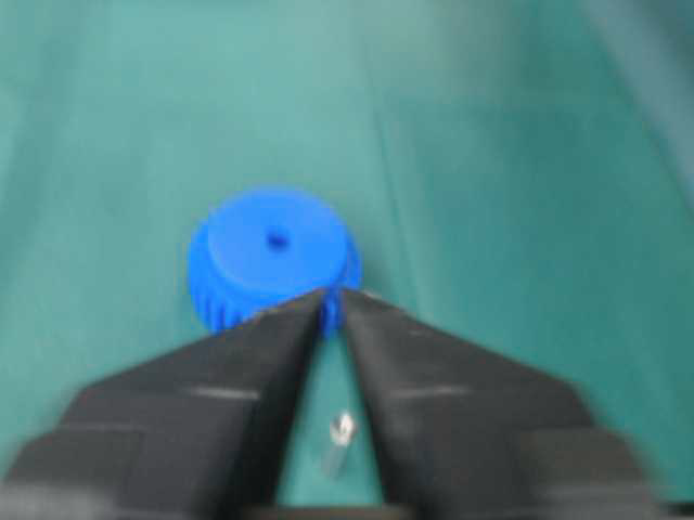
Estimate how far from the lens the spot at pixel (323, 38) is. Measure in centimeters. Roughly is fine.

Roughly 49 centimetres from the viewpoint.

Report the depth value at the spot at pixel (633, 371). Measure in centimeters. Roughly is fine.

I'd say 34 centimetres.

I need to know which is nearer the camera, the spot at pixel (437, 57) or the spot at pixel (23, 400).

Closer: the spot at pixel (23, 400)

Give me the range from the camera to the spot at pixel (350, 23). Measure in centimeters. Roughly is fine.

The depth is 50 centimetres.

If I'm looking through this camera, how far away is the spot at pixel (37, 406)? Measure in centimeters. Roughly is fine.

It's about 30 centimetres away.

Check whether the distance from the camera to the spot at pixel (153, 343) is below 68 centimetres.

yes

